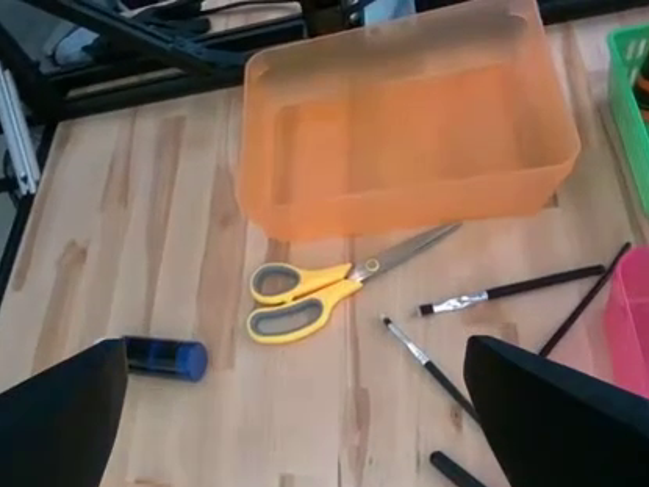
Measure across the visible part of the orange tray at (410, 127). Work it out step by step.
Actual span ~ 25.4 cm
Edge pixels: (243, 138), (561, 99)
Apparent span = sqrt((561 - 243)**2 + (138 - 99)**2) = 320 px
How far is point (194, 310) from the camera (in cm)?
46.5
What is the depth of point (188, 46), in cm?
54.7
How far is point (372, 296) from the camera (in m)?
0.419
